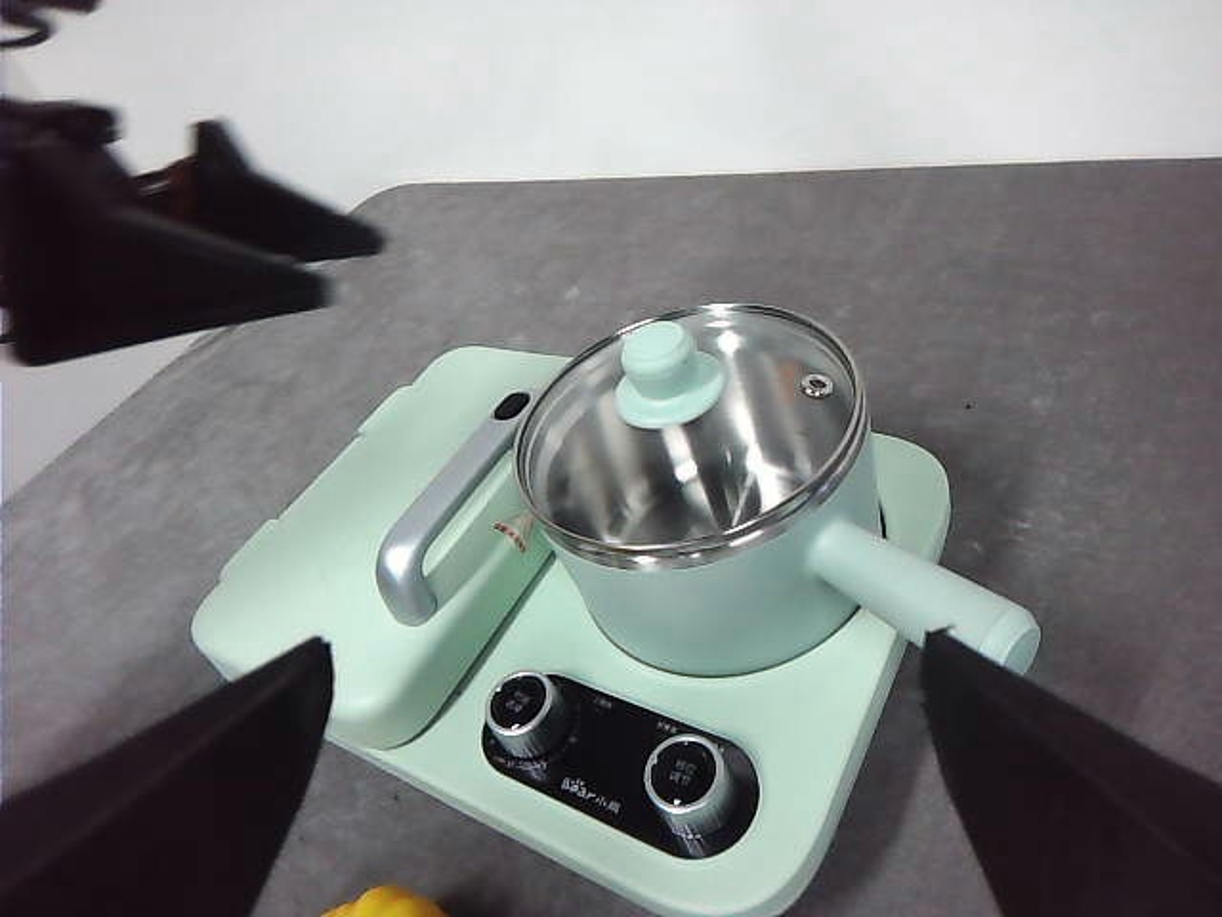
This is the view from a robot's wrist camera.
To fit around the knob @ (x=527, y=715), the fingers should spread 33 mm.
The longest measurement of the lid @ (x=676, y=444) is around 150 mm.
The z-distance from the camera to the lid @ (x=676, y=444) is 351 mm.
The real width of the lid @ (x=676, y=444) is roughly 102 mm.
